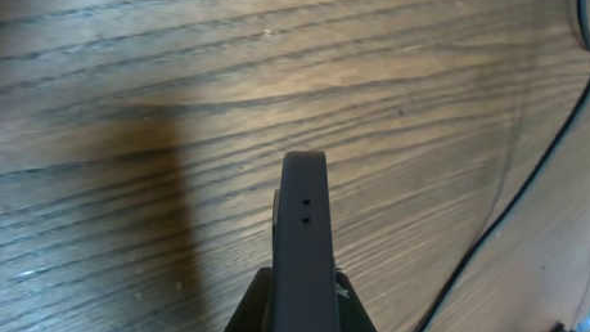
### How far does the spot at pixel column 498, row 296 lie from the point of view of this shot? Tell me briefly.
The depth is 33.9 cm.

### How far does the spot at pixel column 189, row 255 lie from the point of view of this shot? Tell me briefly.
The depth is 14.3 cm.

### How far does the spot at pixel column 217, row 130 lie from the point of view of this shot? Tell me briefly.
The depth is 12.9 cm.

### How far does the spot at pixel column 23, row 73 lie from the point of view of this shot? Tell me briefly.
The depth is 9.5 cm.

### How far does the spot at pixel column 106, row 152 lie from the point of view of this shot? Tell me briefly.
The depth is 11.3 cm.

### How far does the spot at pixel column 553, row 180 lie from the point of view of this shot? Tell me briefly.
The depth is 31.1 cm.

